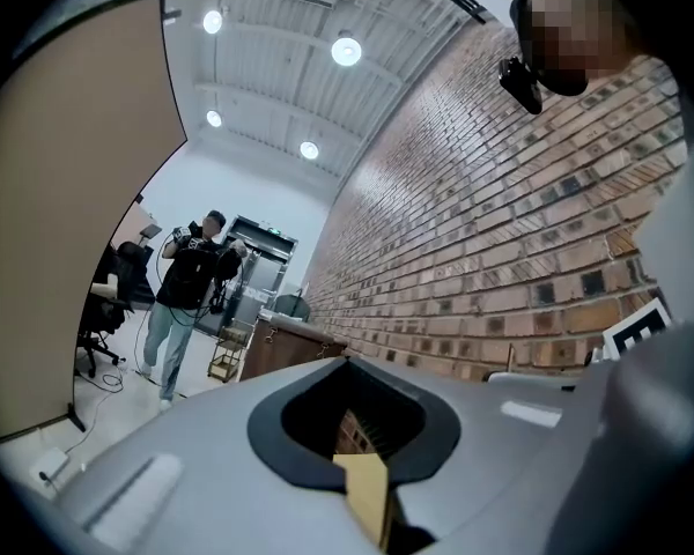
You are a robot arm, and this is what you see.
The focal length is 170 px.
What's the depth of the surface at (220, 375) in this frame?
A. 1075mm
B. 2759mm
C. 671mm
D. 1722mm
D
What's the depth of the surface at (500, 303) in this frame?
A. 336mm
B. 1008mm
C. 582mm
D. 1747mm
A
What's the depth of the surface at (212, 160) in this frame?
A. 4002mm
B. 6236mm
A
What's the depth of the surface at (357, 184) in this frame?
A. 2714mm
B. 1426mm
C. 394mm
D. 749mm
A
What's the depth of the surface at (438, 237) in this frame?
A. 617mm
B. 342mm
A
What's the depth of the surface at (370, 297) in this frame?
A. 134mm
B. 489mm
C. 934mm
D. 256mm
C
